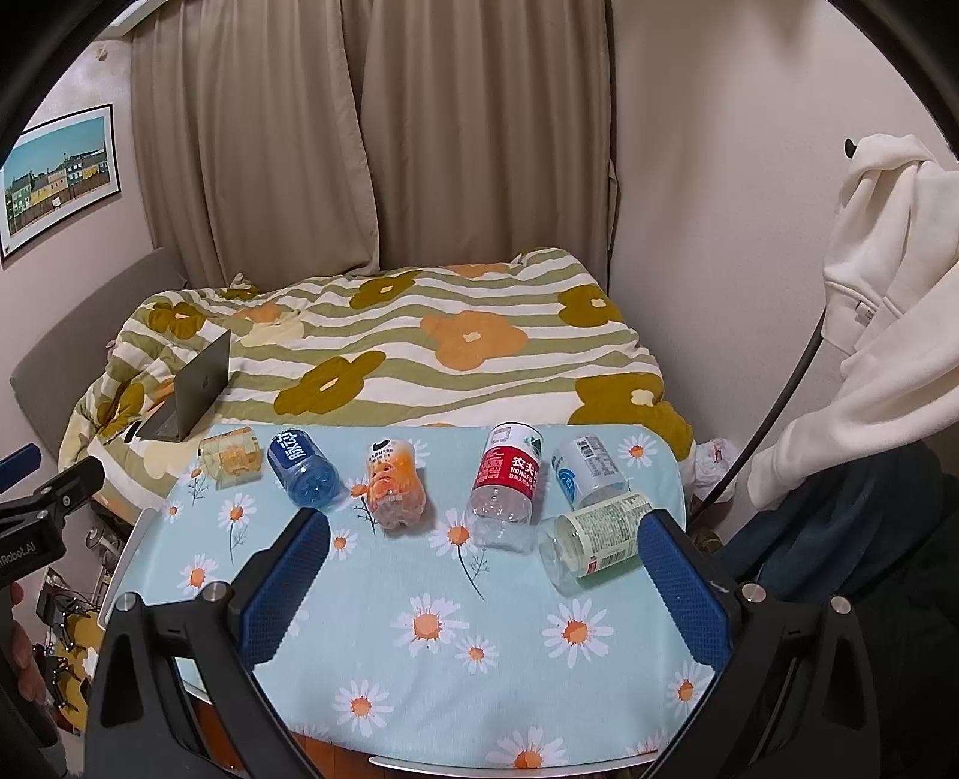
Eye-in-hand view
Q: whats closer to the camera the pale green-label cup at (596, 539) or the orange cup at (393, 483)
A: pale green-label cup
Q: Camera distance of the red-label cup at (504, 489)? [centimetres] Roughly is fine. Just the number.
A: 34
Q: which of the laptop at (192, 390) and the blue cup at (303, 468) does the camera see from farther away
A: laptop
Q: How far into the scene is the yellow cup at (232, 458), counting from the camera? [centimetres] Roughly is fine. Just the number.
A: 40
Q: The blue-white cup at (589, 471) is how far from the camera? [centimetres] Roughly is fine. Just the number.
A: 35
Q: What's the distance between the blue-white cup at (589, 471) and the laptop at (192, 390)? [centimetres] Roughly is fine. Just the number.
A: 95
